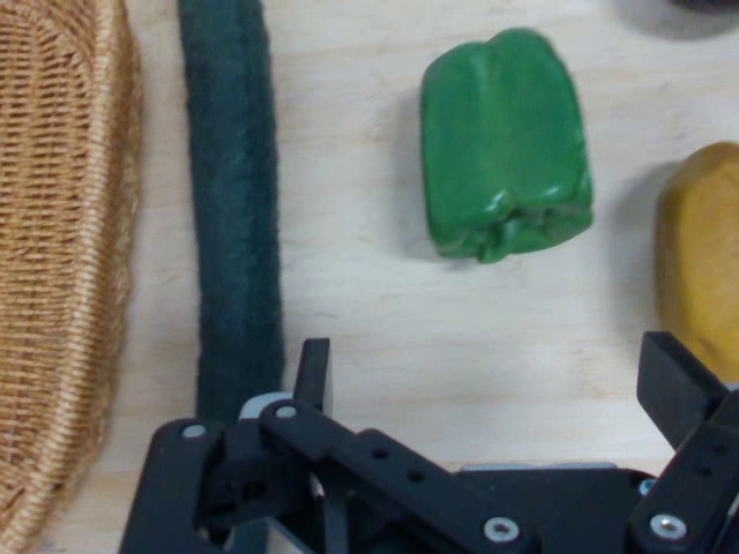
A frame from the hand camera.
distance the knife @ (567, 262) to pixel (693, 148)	no knife in this image
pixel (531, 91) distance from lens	257 mm
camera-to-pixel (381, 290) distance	309 mm
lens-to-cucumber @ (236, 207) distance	286 mm
